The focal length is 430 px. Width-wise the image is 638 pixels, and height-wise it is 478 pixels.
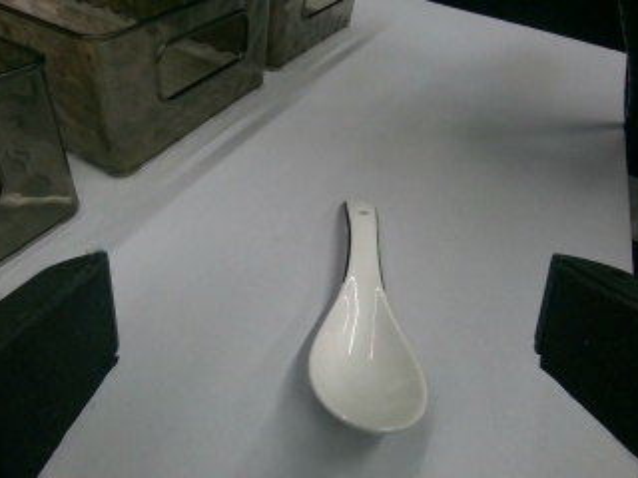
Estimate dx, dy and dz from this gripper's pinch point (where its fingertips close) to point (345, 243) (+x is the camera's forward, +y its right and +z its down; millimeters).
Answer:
(113, 12, -5)

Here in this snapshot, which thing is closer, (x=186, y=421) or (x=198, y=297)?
(x=186, y=421)

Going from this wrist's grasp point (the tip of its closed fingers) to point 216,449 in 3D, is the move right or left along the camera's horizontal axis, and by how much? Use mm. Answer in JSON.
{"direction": "left", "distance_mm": 37}

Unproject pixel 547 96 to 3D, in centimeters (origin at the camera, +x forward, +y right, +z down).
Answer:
(39.2, 19.9, -12.5)

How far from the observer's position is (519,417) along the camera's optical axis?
0.176 m

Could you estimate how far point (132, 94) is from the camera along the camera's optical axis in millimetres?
209

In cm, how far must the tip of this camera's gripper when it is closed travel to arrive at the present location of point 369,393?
7.3

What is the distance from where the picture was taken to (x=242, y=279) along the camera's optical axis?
7.84 inches

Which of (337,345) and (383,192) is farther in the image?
(383,192)

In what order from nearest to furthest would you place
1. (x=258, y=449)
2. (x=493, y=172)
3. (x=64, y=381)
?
(x=64, y=381), (x=258, y=449), (x=493, y=172)

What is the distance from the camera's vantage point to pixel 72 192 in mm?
200

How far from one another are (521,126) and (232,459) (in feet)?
1.045

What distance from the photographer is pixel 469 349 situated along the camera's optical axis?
194 mm

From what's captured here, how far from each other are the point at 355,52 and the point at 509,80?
14.2 centimetres

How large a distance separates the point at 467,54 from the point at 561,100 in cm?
9.7

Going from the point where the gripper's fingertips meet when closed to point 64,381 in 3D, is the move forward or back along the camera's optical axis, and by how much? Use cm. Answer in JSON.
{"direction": "back", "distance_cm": 5.0}

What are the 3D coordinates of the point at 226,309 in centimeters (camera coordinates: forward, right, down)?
(18.6, -4.1, 3.1)

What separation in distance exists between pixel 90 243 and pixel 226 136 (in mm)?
114

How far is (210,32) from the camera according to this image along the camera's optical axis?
336mm

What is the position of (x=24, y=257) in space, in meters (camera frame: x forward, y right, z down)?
(0.185, -0.133, 0.009)

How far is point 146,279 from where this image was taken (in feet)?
0.622

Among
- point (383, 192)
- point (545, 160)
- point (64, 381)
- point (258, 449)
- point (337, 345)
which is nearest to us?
point (64, 381)

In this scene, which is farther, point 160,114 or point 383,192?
point 383,192

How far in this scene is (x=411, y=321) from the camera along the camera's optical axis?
0.655ft

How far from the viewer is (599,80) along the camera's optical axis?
1.432 ft

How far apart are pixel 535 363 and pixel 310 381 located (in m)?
0.106

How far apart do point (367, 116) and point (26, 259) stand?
23.8cm
